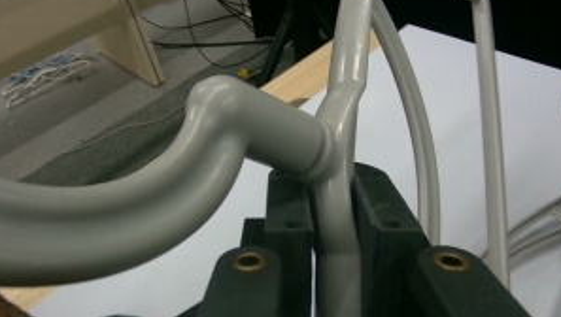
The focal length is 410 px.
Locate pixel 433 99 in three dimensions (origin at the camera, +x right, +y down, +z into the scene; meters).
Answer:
(0.197, -0.076, 0.522)

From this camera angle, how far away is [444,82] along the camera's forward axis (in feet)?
1.781

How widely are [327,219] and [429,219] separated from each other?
0.152m

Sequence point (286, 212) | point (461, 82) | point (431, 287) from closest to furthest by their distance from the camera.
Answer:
point (431, 287) < point (286, 212) < point (461, 82)

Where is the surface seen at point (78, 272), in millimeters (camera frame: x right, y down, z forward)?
(-28, 16, 56)

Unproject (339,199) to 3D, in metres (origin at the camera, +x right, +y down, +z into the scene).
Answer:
(0.013, 0.009, 0.091)

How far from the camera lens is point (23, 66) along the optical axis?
1.395m

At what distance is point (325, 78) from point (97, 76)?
1.638m

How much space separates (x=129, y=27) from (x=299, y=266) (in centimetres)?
168.8

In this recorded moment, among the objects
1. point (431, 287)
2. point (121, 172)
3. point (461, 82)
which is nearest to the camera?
point (431, 287)

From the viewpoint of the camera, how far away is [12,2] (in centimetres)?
128.7

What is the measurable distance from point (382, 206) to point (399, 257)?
1.2 centimetres

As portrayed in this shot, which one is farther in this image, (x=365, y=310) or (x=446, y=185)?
(x=446, y=185)

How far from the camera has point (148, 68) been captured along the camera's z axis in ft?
5.737

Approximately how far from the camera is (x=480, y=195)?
1.344ft

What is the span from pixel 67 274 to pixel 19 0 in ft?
5.094

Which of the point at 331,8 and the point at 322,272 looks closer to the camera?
the point at 322,272

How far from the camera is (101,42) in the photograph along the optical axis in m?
1.910

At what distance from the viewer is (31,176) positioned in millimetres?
1503

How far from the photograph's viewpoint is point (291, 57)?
171.5 centimetres

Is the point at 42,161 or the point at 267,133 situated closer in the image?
the point at 267,133

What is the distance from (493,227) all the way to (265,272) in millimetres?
196

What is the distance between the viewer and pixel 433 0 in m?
1.072
